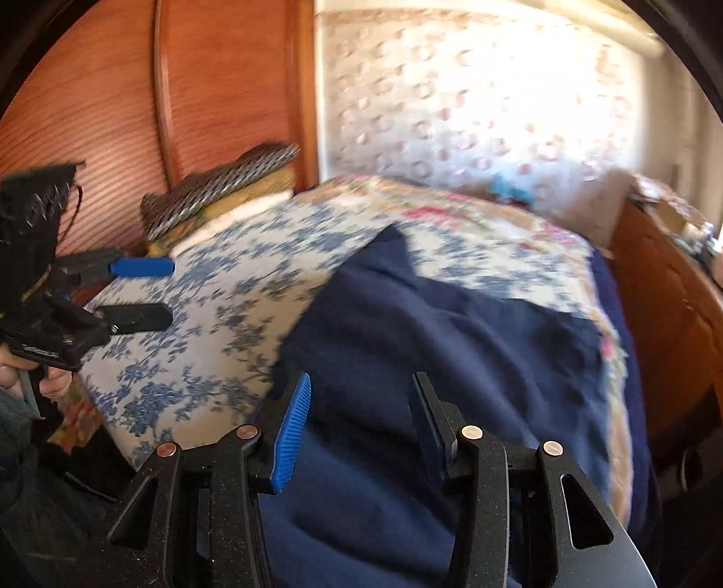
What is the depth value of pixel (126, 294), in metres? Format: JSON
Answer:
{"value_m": 0.273}
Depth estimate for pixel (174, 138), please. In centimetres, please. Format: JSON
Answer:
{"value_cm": 67.7}
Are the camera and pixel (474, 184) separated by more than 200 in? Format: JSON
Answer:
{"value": false}
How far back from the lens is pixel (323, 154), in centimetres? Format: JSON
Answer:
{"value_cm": 217.5}
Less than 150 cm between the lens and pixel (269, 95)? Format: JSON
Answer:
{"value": true}
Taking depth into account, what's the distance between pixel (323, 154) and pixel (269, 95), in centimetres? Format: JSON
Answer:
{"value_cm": 125.0}
